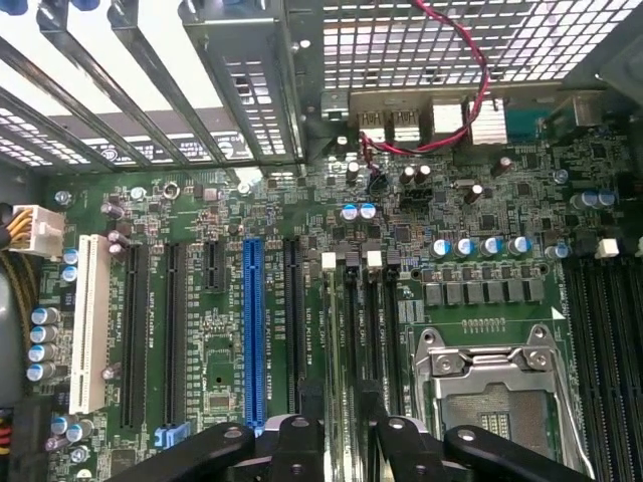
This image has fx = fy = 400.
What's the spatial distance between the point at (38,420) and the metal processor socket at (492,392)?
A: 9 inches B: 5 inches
A
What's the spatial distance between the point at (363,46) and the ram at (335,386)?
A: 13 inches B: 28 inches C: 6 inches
C
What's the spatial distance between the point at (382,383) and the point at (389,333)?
1 inch
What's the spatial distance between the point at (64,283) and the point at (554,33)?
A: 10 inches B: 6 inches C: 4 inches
A
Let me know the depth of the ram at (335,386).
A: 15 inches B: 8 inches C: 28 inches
B
